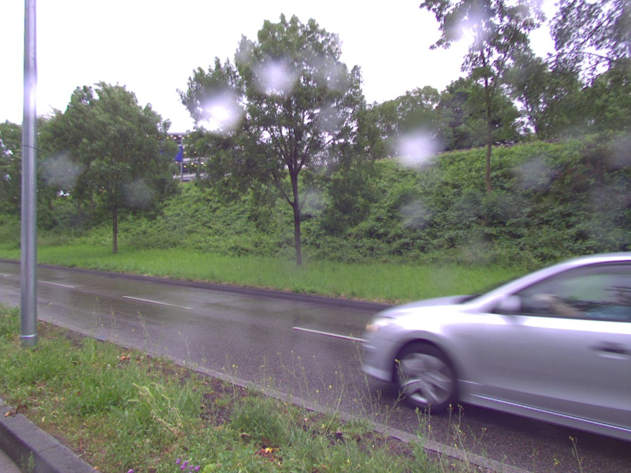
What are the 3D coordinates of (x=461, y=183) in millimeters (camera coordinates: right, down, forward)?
(7197, -2555, 22651)

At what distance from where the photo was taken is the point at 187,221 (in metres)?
32.6

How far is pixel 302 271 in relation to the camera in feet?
53.8

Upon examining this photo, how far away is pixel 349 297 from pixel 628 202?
1141cm

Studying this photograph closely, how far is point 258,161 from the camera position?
45.9 ft

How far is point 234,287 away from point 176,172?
15.0 m

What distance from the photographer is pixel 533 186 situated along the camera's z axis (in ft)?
65.1

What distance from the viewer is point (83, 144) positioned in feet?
75.1

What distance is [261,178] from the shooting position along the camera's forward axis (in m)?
18.5

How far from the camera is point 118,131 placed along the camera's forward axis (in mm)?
24061

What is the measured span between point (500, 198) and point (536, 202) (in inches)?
73.4

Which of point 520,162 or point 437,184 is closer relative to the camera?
point 520,162

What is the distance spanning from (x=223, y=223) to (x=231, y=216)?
0.79 meters

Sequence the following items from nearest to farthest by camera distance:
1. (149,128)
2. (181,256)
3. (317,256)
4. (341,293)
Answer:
(341,293), (317,256), (181,256), (149,128)

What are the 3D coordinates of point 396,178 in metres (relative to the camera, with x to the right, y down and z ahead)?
(4.58, -3.20, 25.84)

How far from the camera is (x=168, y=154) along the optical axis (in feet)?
92.8

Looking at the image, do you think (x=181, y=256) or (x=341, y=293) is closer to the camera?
(x=341, y=293)

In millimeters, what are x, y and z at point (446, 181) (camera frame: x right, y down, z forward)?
(6668, -2746, 23326)

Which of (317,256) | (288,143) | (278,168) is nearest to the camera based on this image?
(278,168)

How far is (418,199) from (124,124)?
1615cm

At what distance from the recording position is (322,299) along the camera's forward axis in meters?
11.4

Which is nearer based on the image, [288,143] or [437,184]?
[288,143]

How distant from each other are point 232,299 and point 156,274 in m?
4.51
